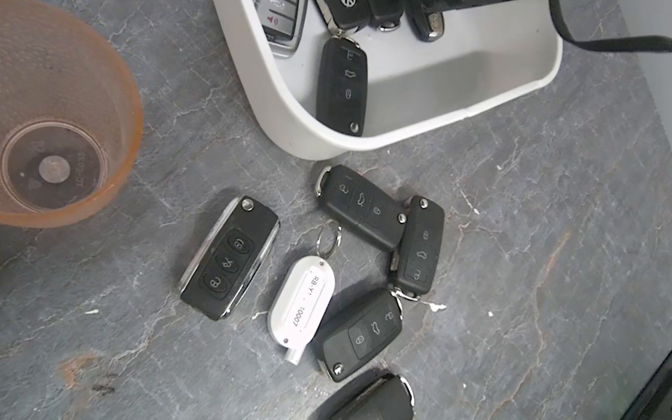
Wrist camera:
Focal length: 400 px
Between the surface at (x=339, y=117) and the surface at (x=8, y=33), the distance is 174mm.
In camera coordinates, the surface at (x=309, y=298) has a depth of 242mm.
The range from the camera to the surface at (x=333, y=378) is 241mm.
